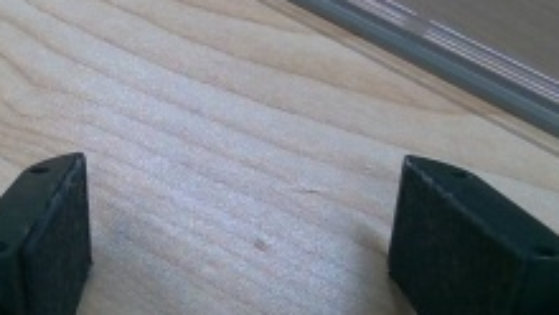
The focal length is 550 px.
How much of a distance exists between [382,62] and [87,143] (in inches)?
2.81

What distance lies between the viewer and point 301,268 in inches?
4.22

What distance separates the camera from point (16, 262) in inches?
2.34

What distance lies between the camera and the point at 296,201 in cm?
11.4

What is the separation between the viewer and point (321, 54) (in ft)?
0.446

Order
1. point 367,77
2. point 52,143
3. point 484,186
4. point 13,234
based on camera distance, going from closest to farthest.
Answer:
point 13,234 < point 484,186 < point 52,143 < point 367,77

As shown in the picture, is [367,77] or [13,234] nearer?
[13,234]

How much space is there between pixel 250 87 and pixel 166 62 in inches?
0.82

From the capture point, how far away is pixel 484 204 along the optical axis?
8.0cm

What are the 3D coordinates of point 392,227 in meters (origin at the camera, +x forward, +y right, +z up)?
(0.107, 0.021, -0.013)

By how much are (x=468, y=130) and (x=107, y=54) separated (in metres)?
0.084

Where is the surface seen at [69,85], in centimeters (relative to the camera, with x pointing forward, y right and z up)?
(12.2, -4.8, 1.7)

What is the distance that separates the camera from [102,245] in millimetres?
103

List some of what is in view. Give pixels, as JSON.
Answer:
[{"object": "flat clear lid", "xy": [550, 13]}]

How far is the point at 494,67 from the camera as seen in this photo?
138 mm

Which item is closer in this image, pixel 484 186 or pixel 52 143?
pixel 484 186

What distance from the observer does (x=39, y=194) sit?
0.073m

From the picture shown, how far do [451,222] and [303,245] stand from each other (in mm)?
35
